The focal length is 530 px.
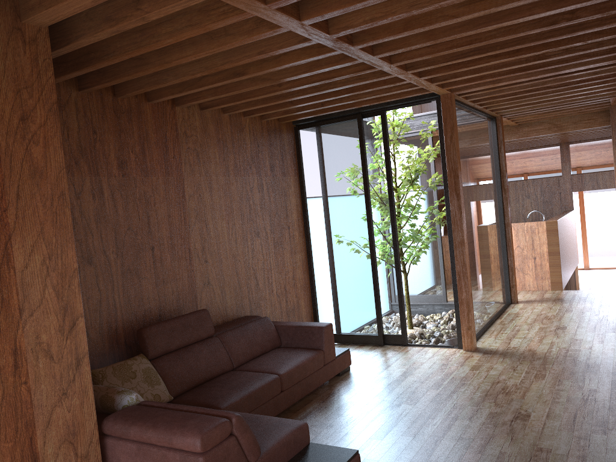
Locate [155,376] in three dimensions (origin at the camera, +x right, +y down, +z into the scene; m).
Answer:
(-1.00, 0.88, 3.30)

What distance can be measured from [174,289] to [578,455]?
9.13ft

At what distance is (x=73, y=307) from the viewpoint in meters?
2.31

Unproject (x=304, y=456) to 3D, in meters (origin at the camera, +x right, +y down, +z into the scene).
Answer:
(-0.06, 1.11, 2.66)

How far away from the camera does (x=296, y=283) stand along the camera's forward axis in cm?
538

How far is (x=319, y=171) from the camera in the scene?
5.43m

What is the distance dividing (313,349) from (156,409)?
73.8 inches

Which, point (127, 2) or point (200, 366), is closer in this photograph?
point (127, 2)

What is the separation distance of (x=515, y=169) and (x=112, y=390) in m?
8.56

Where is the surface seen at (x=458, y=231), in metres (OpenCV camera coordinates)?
(1.26, -0.02, 4.73)

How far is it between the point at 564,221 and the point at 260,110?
5199mm

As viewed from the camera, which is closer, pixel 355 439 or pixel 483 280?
pixel 355 439

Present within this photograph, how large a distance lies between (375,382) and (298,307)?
1403 mm

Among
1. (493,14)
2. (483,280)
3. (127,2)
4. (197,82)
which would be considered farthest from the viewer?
(483,280)

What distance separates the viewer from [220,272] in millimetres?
4398

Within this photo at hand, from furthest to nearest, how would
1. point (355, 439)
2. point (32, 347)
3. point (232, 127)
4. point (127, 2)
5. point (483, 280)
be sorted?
point (483, 280), point (232, 127), point (355, 439), point (127, 2), point (32, 347)

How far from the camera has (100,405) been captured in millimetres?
2708

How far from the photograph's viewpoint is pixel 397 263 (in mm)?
5124

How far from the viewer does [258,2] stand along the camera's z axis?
223 cm

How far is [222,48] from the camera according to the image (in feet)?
9.16

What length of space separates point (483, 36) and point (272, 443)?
2564 mm

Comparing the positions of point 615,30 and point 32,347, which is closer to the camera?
point 32,347

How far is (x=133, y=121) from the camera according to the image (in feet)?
12.2
